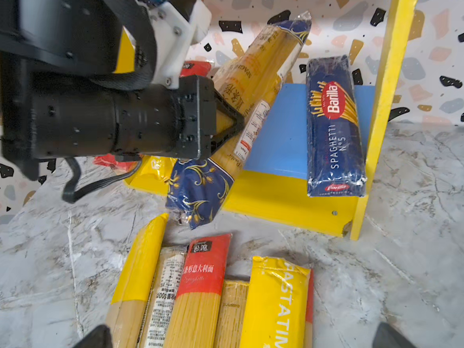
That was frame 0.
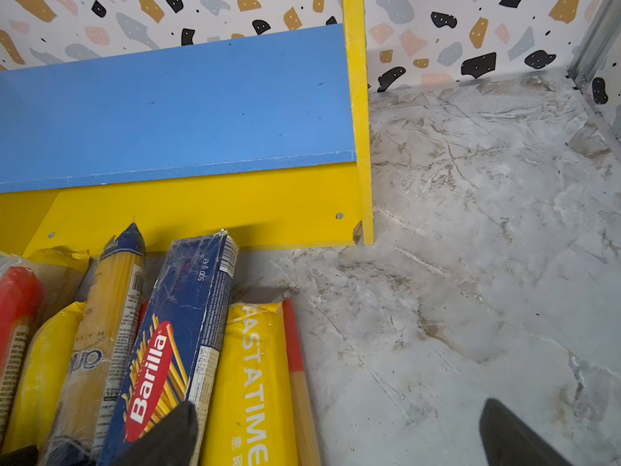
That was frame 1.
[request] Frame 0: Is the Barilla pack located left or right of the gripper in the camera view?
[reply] right
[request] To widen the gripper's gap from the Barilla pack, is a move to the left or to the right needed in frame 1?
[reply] right
